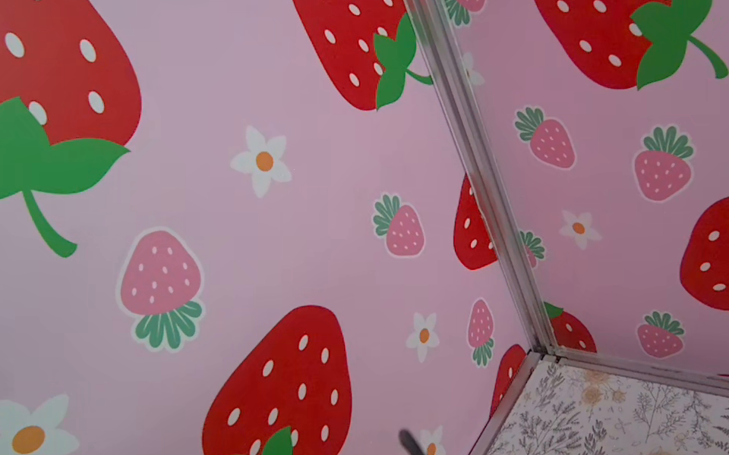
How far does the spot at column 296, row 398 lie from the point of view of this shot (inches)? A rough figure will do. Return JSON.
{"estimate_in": 22}
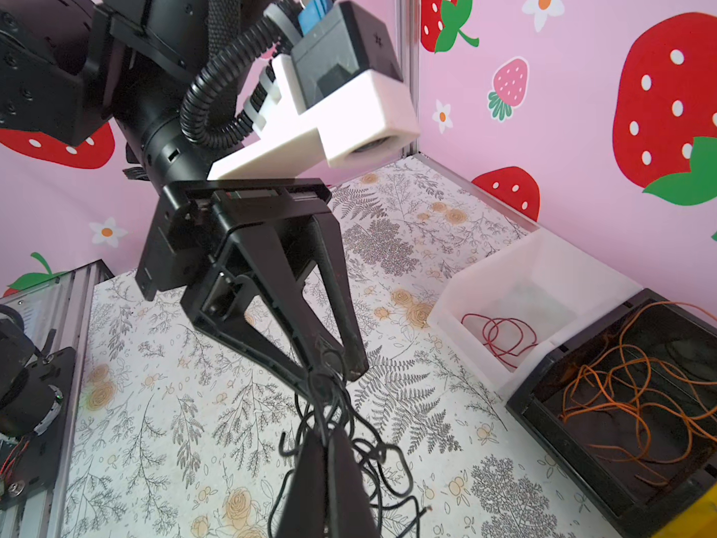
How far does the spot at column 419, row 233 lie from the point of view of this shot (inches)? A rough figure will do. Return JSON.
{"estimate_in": 24}
